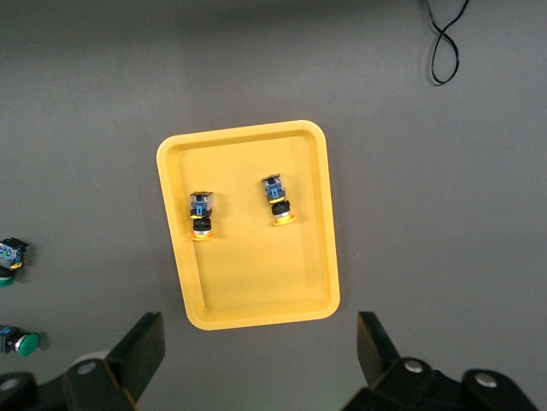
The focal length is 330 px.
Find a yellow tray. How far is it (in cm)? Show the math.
Location: (261, 274)
Edges: (238, 128), (260, 324)
Size in the image = sqrt((260 - 238)^2 + (324 - 128)^2) = 197 px
Actual size: about 33.5 cm
Depth = focal length * actual size / size in the image = 330 * 33.5 / 197 = 56.1 cm
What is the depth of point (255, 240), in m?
0.57
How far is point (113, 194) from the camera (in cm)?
56.0
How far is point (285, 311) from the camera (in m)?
0.58
